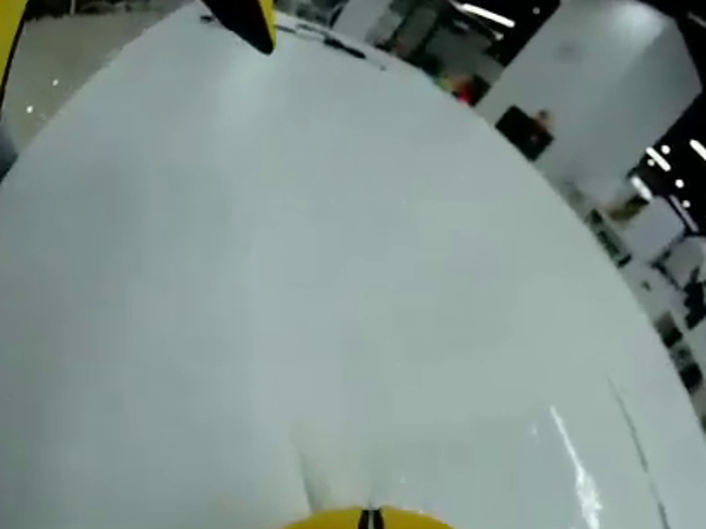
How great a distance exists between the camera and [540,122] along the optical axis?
205.3 centimetres

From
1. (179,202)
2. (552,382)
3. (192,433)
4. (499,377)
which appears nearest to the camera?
(192,433)

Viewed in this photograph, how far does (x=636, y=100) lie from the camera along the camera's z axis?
169.6 cm

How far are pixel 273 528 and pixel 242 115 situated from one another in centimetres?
33.3

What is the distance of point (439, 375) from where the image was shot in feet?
0.67

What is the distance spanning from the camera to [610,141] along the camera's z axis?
196.9 cm

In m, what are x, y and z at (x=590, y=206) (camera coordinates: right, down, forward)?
(1.716, -0.503, 2.232)

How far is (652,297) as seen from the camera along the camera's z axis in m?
1.59

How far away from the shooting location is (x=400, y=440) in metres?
0.16

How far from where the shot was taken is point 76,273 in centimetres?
13.6

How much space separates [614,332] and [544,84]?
7.336ft

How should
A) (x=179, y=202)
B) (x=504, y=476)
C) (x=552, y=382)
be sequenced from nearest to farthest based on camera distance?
(x=504, y=476) < (x=179, y=202) < (x=552, y=382)

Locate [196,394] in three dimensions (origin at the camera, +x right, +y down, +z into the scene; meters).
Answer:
(-0.064, 0.050, 0.130)

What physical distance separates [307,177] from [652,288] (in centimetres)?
222.9

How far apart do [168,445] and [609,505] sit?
0.32m

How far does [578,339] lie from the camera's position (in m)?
0.35

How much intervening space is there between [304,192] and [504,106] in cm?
251.5

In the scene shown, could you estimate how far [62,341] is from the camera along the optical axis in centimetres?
11.3

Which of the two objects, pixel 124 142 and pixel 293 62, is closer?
pixel 124 142

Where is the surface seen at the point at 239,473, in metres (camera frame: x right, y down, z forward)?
(-0.045, 0.077, 0.115)

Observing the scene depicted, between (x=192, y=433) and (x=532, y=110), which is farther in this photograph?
(x=532, y=110)

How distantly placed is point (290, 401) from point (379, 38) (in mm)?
5153

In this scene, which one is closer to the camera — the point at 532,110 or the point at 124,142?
the point at 124,142
